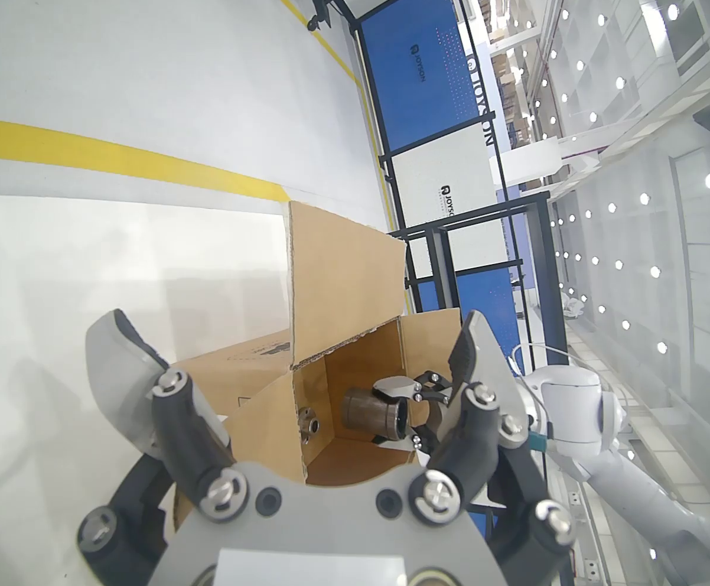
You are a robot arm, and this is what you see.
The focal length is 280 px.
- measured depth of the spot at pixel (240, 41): 140.3 centimeters
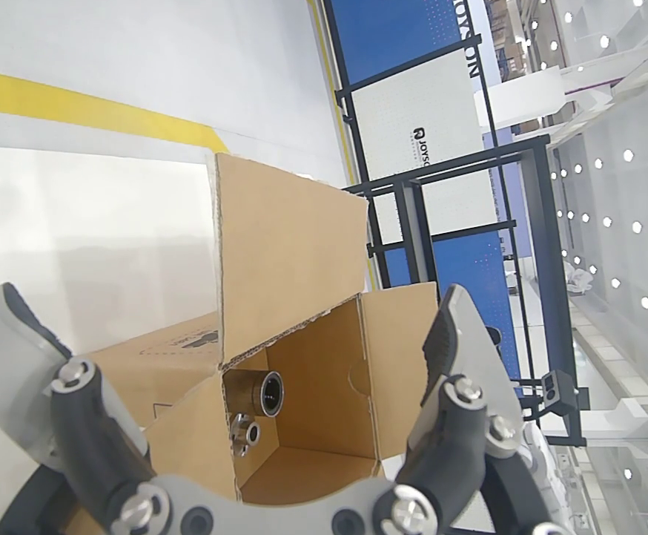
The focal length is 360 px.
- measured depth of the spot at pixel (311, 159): 237.5 centimeters
